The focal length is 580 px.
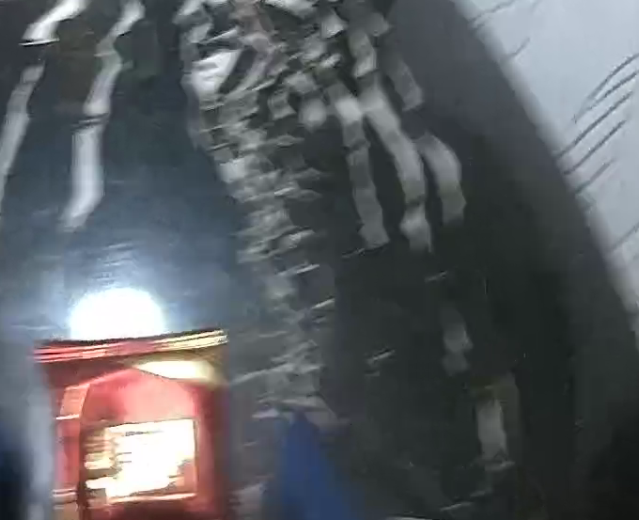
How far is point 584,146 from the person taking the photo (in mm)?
264

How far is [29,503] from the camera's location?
10.4 cm

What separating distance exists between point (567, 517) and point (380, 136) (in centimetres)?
13.5

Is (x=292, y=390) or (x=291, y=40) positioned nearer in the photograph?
(x=292, y=390)

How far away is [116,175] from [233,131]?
0.043 meters

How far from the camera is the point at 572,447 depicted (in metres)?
0.142

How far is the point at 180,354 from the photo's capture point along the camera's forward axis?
0.134 metres

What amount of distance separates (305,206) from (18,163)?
3.58 inches

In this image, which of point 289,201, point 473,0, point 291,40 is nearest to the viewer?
point 289,201

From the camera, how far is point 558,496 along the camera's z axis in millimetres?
133

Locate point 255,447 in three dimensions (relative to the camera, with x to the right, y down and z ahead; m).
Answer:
(-0.013, 0.042, 0.125)

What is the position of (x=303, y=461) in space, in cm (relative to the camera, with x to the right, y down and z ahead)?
(-0.2, 3.8, 10.5)

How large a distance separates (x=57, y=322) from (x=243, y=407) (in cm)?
5.1

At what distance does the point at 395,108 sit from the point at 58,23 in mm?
145

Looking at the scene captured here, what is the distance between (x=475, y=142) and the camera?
0.694 ft

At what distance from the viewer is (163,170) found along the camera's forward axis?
0.171 m

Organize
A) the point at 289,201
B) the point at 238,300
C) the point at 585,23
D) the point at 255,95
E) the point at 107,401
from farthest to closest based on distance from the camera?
1. the point at 585,23
2. the point at 255,95
3. the point at 289,201
4. the point at 238,300
5. the point at 107,401

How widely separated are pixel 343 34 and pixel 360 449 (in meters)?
0.180

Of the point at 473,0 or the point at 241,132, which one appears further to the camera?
the point at 473,0

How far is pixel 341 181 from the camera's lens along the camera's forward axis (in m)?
0.182

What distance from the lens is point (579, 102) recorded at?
10.64 inches

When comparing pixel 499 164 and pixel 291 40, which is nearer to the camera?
pixel 499 164

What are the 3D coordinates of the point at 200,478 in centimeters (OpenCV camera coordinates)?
(-2.4, 4.7, 11.7)
